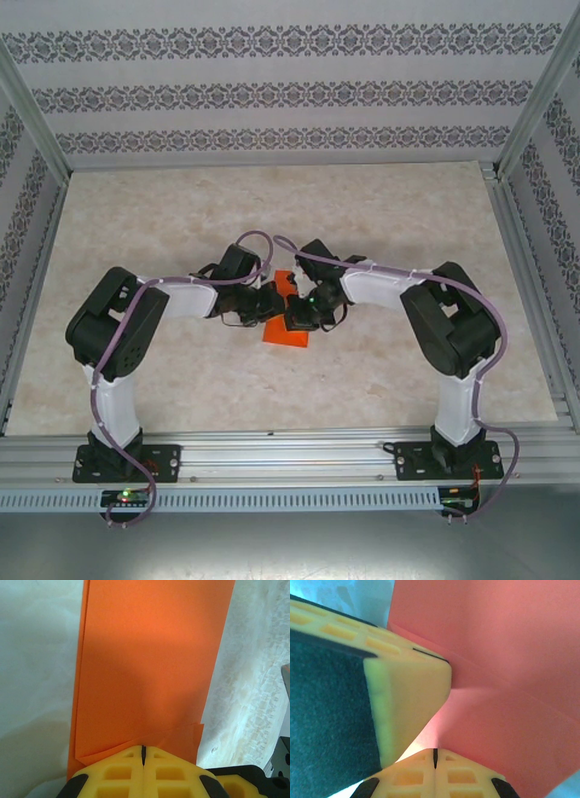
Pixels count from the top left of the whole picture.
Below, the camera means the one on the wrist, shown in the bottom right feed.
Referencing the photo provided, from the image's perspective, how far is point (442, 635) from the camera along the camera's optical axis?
0.073 m

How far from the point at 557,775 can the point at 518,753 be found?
0.59 inches

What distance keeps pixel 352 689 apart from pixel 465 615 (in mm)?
48

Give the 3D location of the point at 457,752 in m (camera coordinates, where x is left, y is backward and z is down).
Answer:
(-0.011, -0.089, 0.031)

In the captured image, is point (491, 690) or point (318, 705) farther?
point (491, 690)

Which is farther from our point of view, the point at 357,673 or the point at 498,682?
the point at 498,682

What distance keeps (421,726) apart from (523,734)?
0.132 feet

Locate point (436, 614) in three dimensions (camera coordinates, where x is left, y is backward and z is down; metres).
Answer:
(-0.001, -0.072, -0.031)

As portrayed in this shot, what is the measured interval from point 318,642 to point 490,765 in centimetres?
8.0

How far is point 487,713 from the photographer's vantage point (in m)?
0.074

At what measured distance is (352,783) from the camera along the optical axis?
0.054m

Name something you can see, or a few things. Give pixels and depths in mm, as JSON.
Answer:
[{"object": "paper", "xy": [507, 670], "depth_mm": 65}]

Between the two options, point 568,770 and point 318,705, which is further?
point 568,770

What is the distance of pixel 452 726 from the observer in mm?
86

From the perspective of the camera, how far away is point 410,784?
0.236 feet

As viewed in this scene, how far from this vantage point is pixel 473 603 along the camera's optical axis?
0.207 feet

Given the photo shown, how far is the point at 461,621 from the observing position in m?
0.067

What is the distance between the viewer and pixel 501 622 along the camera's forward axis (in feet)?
0.199
